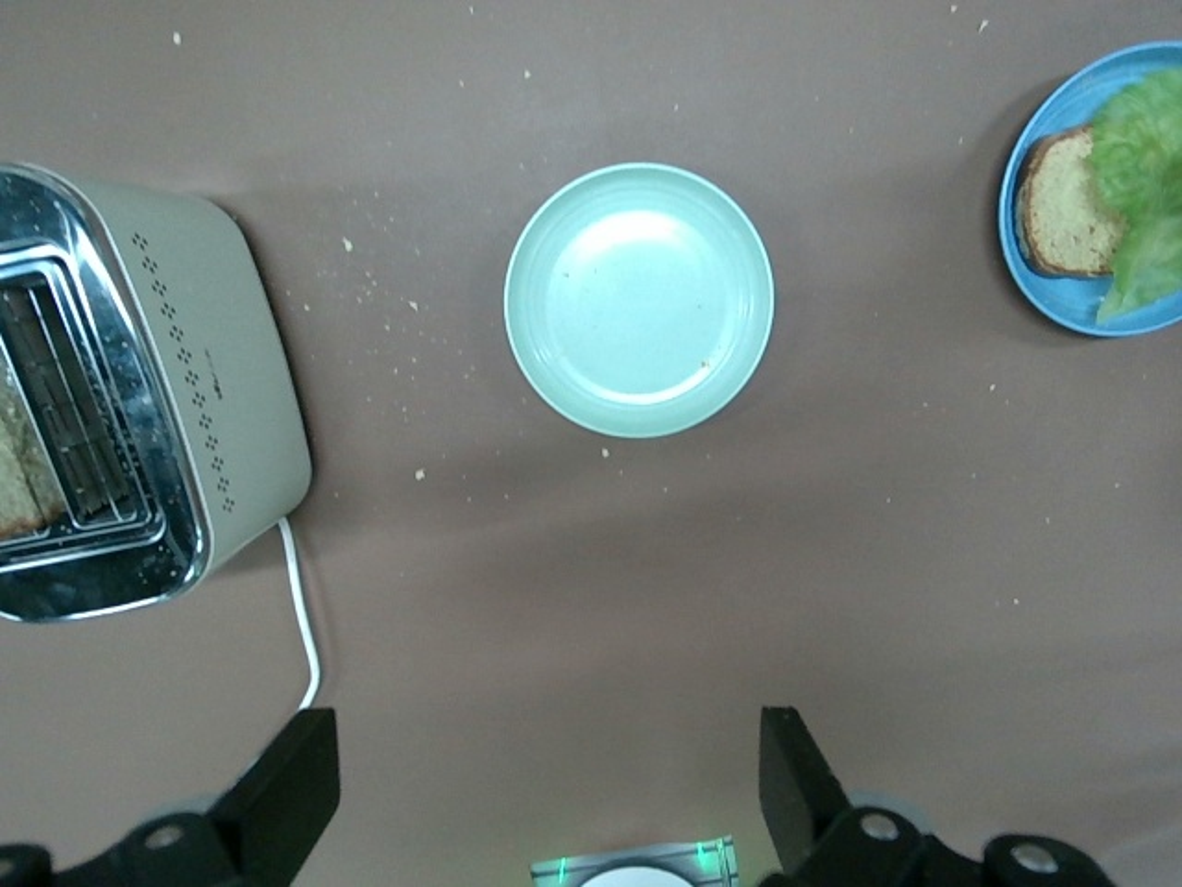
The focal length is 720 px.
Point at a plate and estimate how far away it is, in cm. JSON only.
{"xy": [638, 281], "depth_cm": 54.0}
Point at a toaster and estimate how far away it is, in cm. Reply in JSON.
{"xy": [154, 442], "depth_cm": 39.1}
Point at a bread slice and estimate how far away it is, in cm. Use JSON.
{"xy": [1068, 235], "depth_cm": 52.1}
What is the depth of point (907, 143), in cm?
52.2
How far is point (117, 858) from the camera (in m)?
0.100
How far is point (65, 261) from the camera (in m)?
0.364
